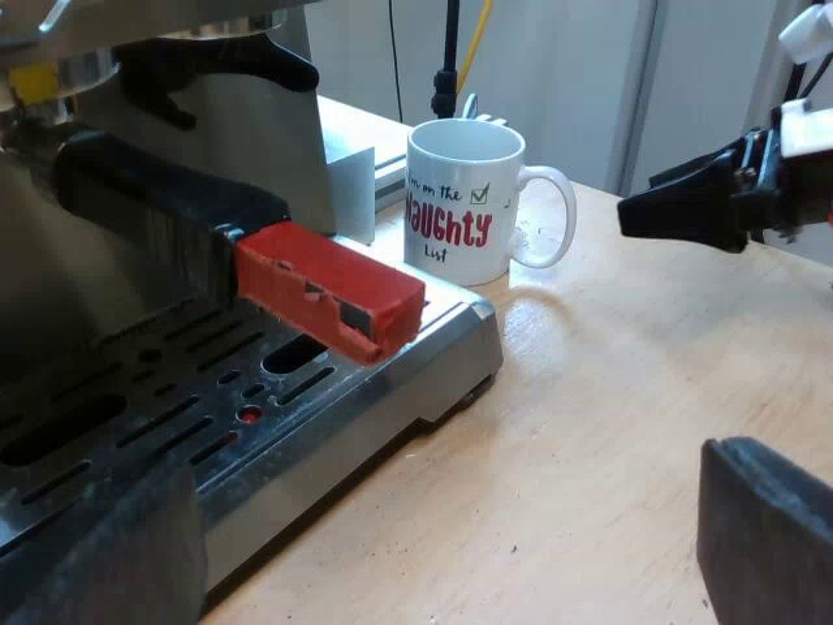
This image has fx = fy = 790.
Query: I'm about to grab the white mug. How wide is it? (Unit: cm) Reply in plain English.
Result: The real-world width of the white mug is close to 11.6 cm.
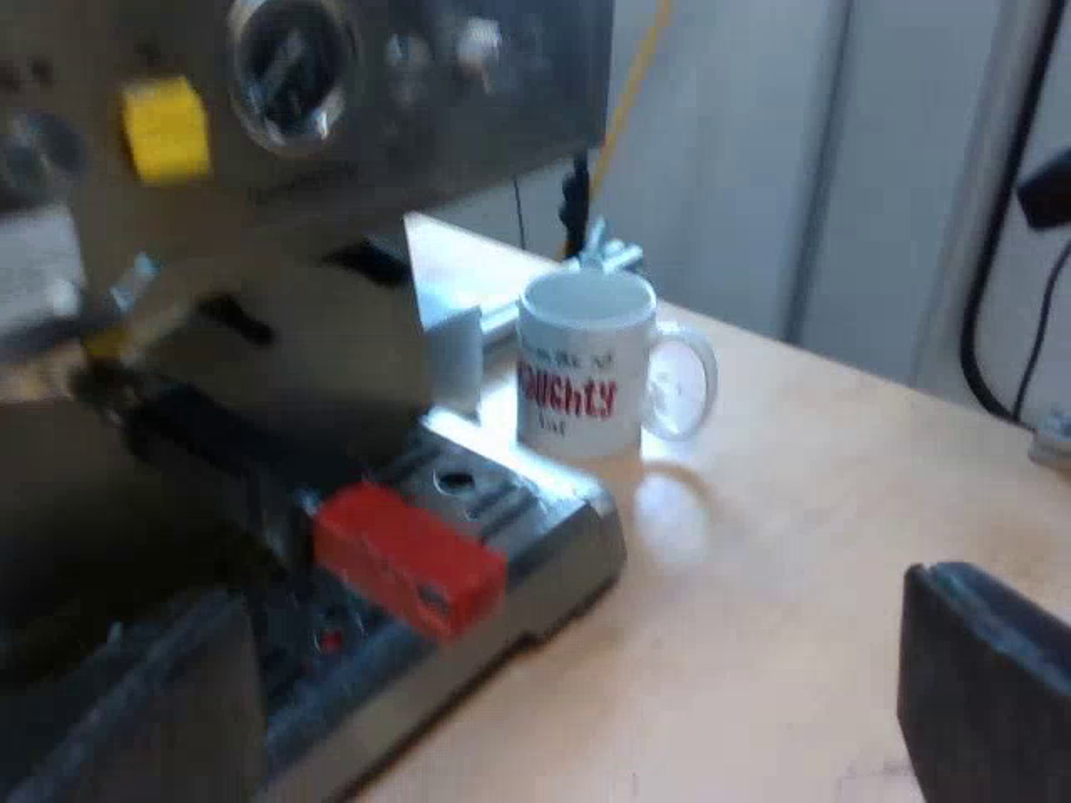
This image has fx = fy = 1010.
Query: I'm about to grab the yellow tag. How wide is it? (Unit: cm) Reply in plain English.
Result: The real-world width of the yellow tag is close to 2.1 cm.
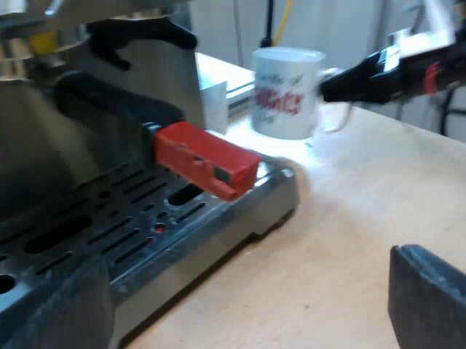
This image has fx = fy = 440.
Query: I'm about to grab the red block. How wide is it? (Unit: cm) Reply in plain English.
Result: The real-world width of the red block is close to 2.3 cm.
